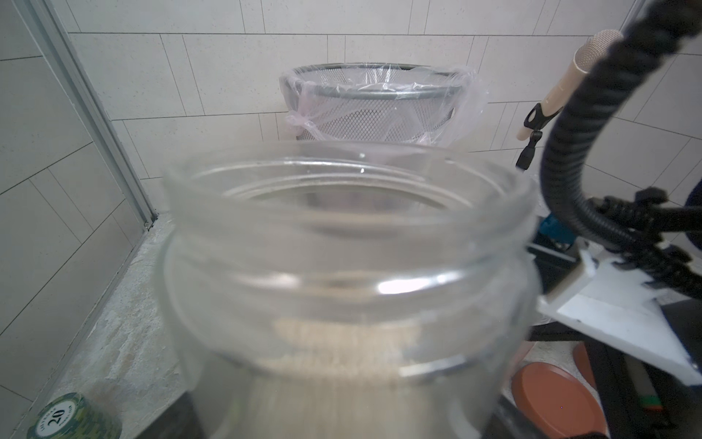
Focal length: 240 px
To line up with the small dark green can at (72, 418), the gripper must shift left.
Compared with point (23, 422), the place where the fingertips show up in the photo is higher.
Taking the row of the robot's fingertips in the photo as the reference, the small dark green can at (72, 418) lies below it.
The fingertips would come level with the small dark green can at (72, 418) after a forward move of 2.5 inches.
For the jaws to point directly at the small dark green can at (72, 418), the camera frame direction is down.
